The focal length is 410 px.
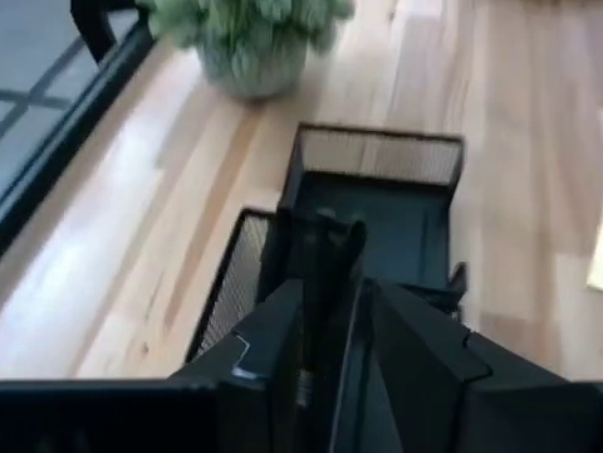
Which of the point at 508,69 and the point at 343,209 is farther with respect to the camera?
the point at 508,69

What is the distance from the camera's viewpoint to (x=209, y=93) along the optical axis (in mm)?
366

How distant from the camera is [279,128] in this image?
33.4 cm

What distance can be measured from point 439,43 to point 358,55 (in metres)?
0.077

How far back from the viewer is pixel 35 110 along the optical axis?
69.21 inches

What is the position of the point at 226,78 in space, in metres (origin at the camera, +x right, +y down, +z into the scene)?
(-0.055, -0.109, 0.302)

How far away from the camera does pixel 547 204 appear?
27.3cm

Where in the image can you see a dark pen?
[329, 269]

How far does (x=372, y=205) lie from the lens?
0.279 m

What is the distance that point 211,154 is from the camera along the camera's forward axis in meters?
0.323

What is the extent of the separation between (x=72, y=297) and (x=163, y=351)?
3.02 inches

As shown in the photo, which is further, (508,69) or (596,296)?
(508,69)

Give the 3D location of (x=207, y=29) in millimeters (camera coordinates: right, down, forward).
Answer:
(-63, -132, 274)

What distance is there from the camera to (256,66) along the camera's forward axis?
290mm

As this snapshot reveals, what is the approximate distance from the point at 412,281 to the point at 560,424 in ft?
0.676

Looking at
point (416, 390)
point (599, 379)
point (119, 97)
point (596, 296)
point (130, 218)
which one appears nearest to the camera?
point (416, 390)

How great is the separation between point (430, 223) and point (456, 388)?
0.701 ft

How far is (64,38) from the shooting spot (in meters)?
2.052
